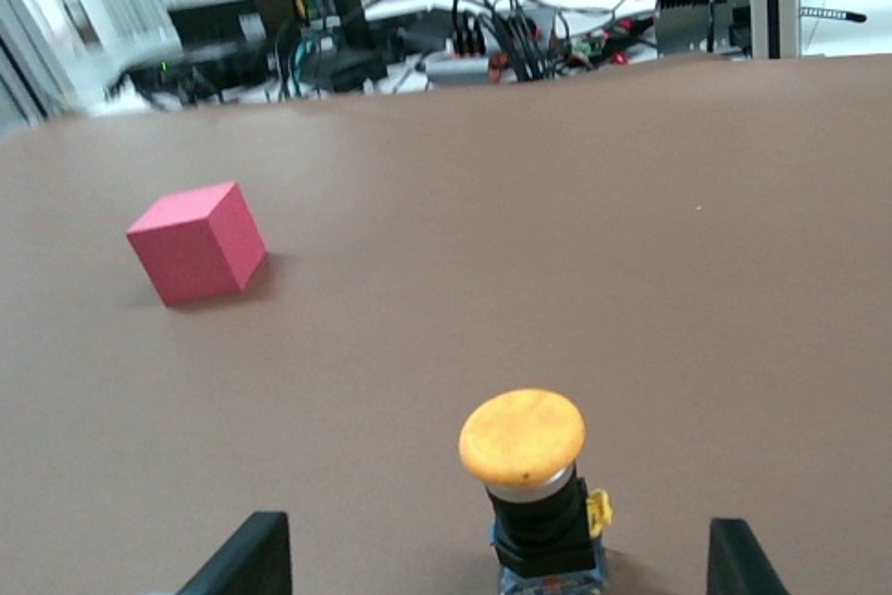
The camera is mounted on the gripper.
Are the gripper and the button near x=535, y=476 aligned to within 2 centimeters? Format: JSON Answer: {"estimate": true}
